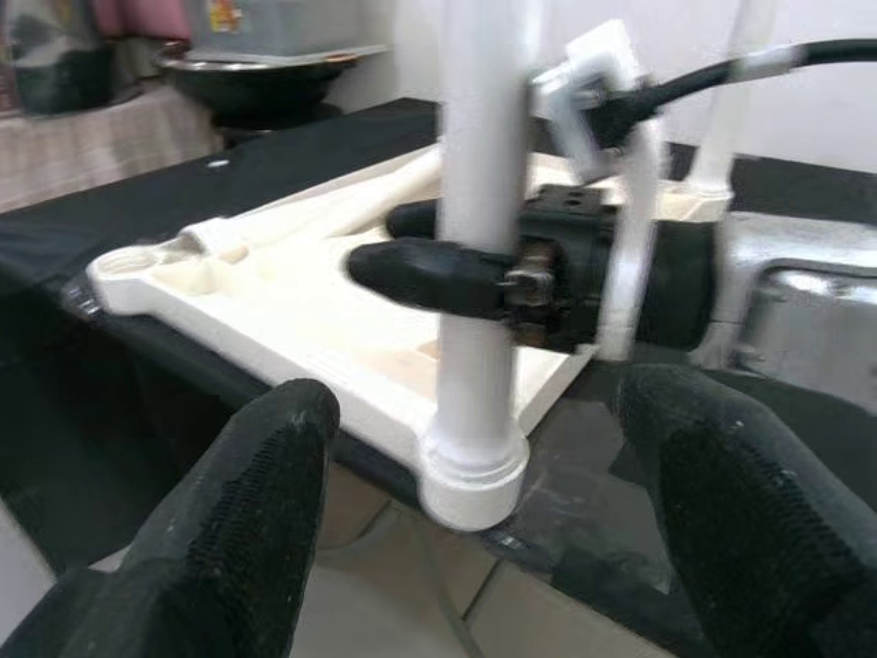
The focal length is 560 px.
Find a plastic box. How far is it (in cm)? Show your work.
Location: (229, 28)
Opposite edges: (192, 29), (358, 29)
Size in pixels = 358 − 192 = 166 px
Real size ≈ 28.4 cm
Distance = focal length × real size ÷ size in pixels = 560 × 28.4 ÷ 166 = 95.8 cm
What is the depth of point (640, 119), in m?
0.158
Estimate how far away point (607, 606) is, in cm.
26.6
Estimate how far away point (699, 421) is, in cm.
7.7
